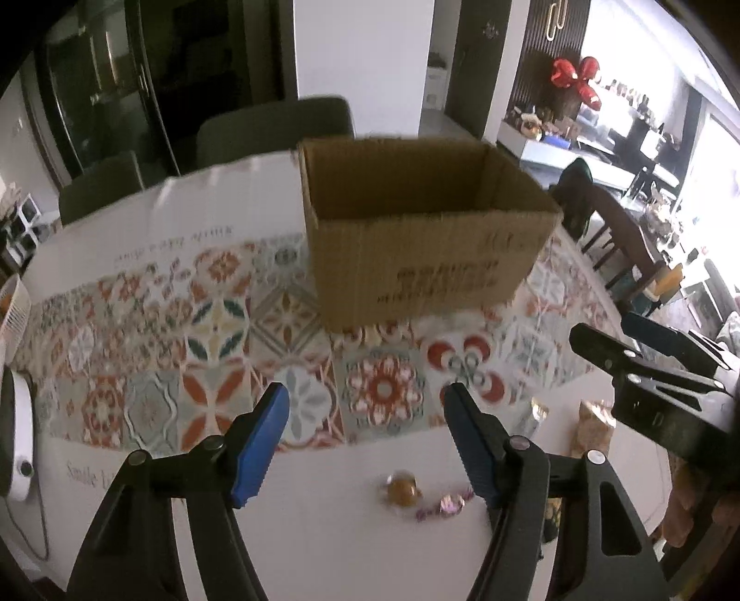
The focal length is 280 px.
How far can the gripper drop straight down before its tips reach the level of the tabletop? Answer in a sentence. The drop is 0.139 metres.
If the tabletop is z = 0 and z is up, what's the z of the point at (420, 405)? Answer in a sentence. Its height is 0.000 metres.
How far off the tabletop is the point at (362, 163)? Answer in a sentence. Its height is 0.120 metres.
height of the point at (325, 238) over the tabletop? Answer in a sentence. Its height is 0.139 metres.
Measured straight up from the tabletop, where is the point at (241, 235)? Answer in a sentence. It's 0.000 metres up.
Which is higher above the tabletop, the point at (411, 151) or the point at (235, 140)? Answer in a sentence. It's the point at (411, 151).
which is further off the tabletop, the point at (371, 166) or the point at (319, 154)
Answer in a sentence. It's the point at (319, 154).
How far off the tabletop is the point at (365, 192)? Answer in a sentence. Its height is 0.080 metres.
